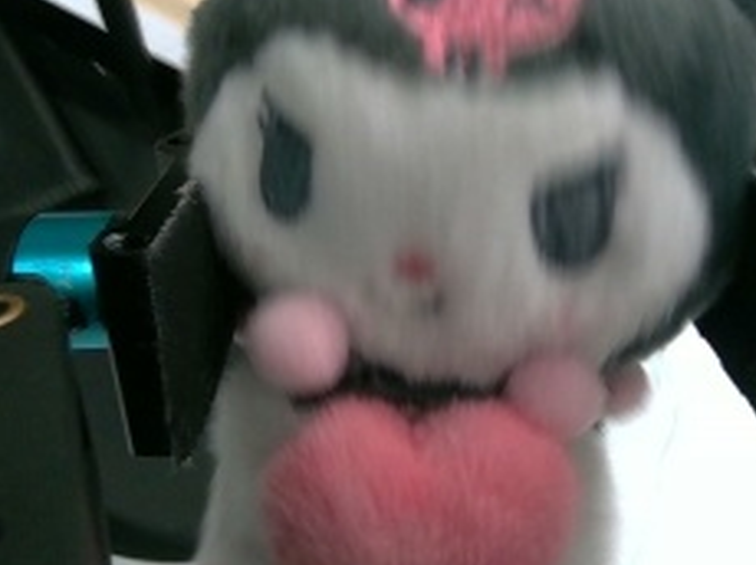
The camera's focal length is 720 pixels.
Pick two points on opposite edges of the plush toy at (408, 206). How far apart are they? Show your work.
Actual size ≈ 6.4 cm
Edge pixels: (208, 206), (737, 206)
Apparent size = 737 − 208 = 529 px
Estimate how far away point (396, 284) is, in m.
0.081
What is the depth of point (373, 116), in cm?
7.6
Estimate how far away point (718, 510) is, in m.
0.261
